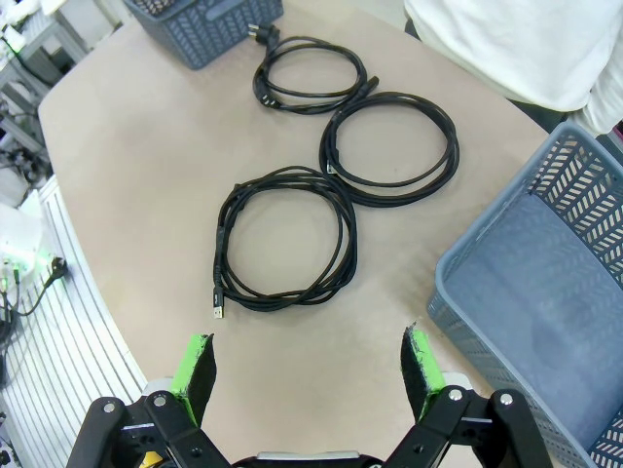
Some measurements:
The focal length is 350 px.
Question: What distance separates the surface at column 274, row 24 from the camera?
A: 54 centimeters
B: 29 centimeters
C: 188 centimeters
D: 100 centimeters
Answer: A

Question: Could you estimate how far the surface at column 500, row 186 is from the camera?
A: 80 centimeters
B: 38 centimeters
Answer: B

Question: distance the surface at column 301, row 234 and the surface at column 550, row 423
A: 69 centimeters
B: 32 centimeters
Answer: B

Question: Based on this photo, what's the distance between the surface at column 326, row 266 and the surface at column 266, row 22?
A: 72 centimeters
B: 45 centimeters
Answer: B

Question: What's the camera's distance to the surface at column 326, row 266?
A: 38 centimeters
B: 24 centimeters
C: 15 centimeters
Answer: A

